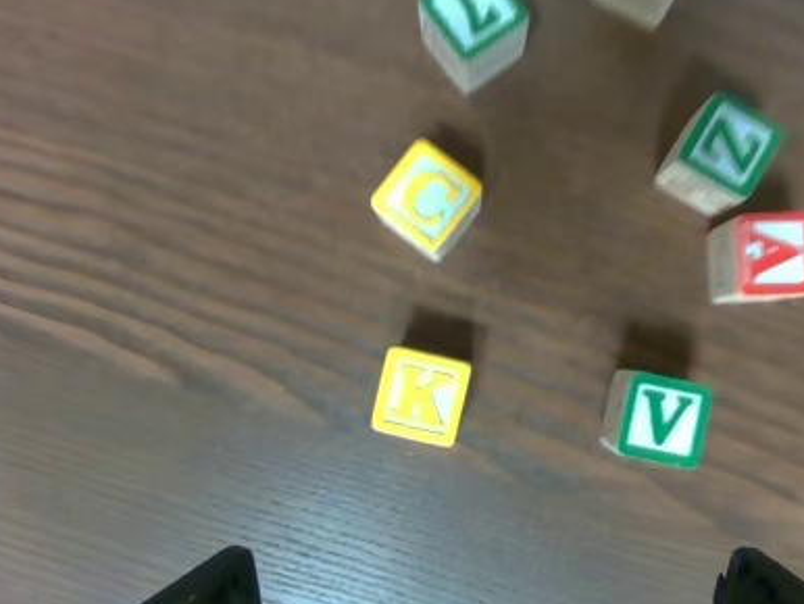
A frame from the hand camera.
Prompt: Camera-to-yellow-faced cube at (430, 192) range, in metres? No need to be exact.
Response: 0.24 m, roughly.

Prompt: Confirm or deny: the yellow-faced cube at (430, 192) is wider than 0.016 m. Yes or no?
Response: Yes.

